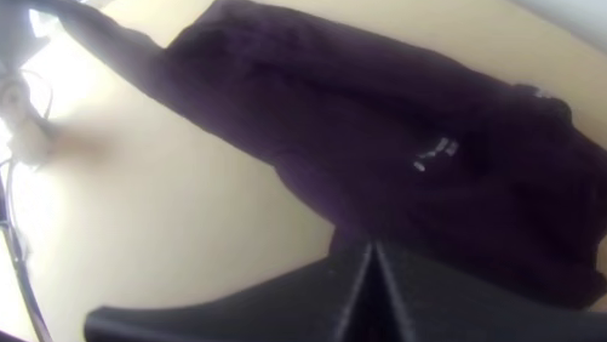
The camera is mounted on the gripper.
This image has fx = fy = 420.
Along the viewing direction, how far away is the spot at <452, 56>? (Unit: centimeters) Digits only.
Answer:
49.2
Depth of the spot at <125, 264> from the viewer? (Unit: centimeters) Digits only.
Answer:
40.9
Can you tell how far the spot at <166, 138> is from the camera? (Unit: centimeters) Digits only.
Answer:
49.3
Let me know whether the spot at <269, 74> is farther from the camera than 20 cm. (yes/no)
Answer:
yes
